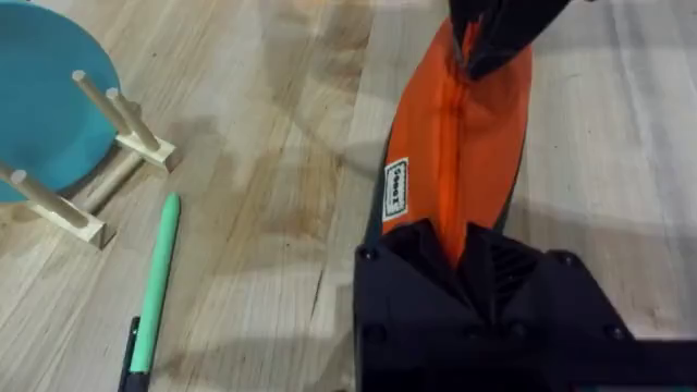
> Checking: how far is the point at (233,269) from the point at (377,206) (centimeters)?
The distance is about 10.3 centimeters.
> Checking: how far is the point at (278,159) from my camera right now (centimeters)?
I'd estimate 29.3 centimeters.
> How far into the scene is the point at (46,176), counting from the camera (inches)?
The point at (46,176) sits about 10.1 inches away.
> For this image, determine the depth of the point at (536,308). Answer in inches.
Estimated at 4.5 inches.
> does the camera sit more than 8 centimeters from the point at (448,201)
Yep.
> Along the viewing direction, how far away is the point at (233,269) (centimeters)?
The camera is 25.4 centimeters from the point at (233,269).
